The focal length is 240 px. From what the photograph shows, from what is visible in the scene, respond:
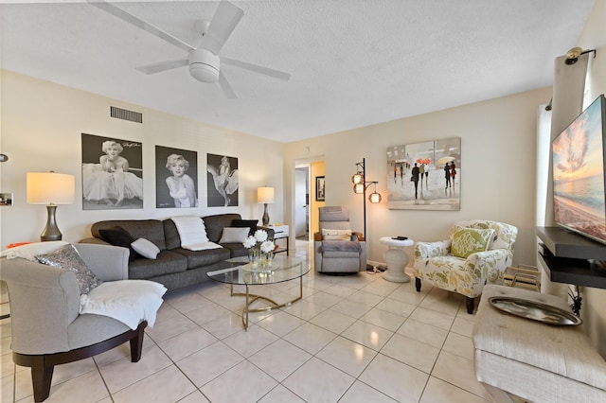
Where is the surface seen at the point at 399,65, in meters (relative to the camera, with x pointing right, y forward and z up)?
(0.94, 2.31, 1.33)

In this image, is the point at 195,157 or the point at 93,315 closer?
the point at 93,315

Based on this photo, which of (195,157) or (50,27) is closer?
(50,27)

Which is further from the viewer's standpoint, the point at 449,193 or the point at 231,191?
the point at 231,191

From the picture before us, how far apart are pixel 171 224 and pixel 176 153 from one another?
1.14 metres

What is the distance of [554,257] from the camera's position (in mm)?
1395

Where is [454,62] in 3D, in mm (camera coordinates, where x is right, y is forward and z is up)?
(1466, 2271, 1338)

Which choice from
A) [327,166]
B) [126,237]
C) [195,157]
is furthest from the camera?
[327,166]

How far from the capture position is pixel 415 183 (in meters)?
3.65

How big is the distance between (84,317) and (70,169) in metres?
2.19

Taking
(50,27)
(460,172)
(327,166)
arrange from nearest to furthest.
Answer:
1. (50,27)
2. (460,172)
3. (327,166)

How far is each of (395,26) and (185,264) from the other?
3156 millimetres

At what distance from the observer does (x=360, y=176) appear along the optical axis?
4004mm

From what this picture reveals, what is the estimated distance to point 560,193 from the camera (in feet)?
5.41

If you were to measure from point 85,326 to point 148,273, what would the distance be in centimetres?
112

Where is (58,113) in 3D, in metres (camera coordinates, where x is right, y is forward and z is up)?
(-2.81, 2.71, 1.01)

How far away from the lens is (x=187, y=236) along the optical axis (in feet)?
11.1

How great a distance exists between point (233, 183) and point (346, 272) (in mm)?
2618

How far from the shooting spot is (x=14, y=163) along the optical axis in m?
2.46

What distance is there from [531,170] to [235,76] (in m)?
3.63

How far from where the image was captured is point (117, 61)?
223 centimetres

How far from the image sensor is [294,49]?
6.77 ft

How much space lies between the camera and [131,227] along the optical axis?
117 inches
